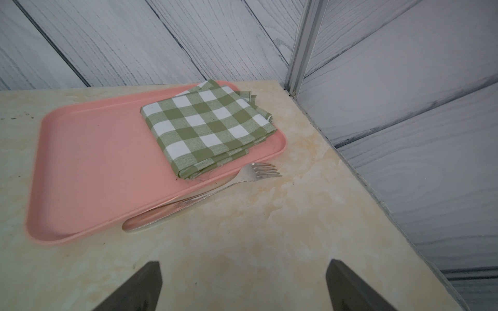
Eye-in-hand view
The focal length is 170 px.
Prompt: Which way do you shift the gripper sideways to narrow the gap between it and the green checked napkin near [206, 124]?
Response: Left.

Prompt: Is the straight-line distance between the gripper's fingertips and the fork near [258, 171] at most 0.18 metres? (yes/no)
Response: Yes.

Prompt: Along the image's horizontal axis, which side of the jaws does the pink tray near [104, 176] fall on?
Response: Left.

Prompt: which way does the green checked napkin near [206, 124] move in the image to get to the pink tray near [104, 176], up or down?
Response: Down.

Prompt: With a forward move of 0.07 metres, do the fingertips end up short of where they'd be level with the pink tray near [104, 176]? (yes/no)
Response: Yes.

